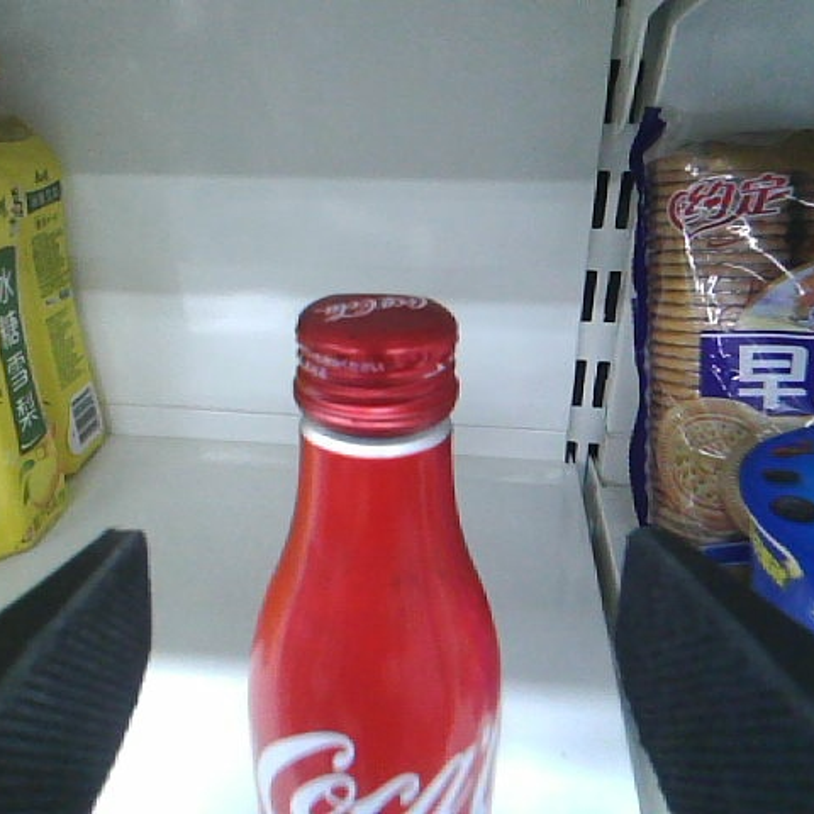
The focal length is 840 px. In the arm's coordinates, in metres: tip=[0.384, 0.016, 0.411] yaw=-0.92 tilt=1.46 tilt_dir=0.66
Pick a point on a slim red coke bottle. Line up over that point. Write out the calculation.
Slim red coke bottle: at (377, 652)
Going straight down, the gripper lands: below the image
Gap right in the image: about -0.001 m
Gap up in the image: about 0.012 m
Image right, in the arm's axes = (cos(yaw), sin(yaw)) = (cos(-0.92), sin(-0.92)) = (0.606, -0.796)
Image up, in the arm's axes = (-sin(yaw), cos(yaw)) = (0.796, 0.606)
Move = gap right * image right + gap up * image up = -0.001 * (0.606, -0.796) + 0.012 * (0.796, 0.606) = (0.009, 0.008) m
Target = tip + move = (0.384, 0.016) + (0.009, 0.008) = (0.393, 0.024) m
Length of the move = sqrt(0.009^2 + 0.008^2) = 0.012 m
Lined up already (within 0.02 m)? 0.012 < 0.02, so yes
